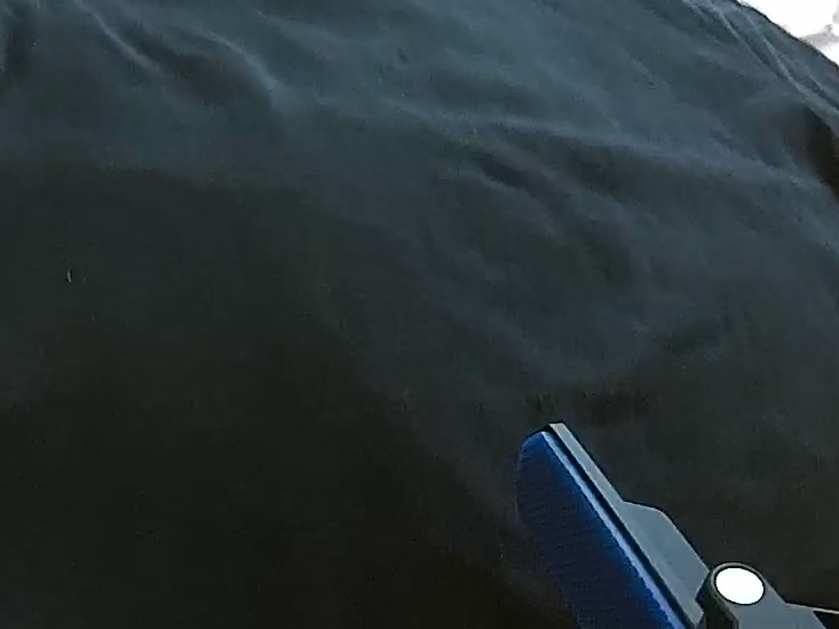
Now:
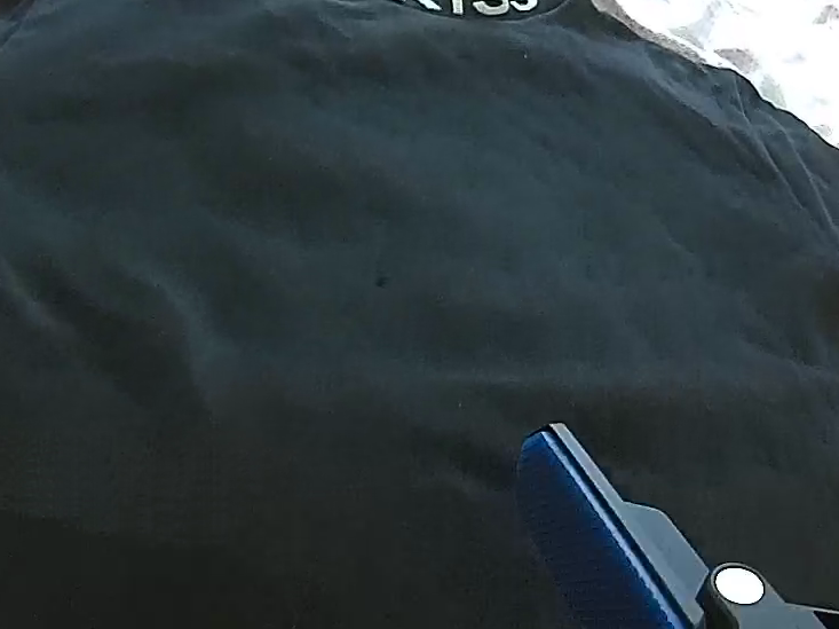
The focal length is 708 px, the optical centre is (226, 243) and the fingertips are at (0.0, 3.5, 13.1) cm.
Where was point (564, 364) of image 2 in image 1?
[556, 121]
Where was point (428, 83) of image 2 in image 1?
out of view
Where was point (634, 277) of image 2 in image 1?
[613, 86]
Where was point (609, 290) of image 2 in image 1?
[592, 89]
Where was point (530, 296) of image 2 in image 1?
[525, 80]
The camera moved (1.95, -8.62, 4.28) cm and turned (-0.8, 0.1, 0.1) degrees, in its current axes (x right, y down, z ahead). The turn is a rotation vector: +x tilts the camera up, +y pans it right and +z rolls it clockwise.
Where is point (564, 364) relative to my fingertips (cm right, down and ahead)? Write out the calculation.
In image 1: (556, 121)
Lens distortion: too large to triangulate
Depth by eye ≈ 19.9 cm
Right of the camera ≈ 10.5 cm
Down from the camera ≈ 3.8 cm
Offset = (right, down, depth) - fingertips = (10.5, 3.8, 19.9) - (0.0, 3.5, 13.1) = (10.5, 0.3, 6.8) cm
If I closed now, would that point be between the fingertips? no
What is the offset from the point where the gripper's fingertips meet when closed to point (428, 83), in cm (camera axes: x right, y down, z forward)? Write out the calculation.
In image 1: out of view, so can't triangulate
Depth by eye ≈ 27.1 cm
Right of the camera ≈ 8.1 cm
Down from the camera ≈ -6.4 cm
Offset = (right, down, depth) - fingertips = (8.1, -6.4, 27.1) - (0.0, 3.5, 13.1) = (8.1, -9.9, 14.0) cm
If I closed now, would that point be between the fingertips? no
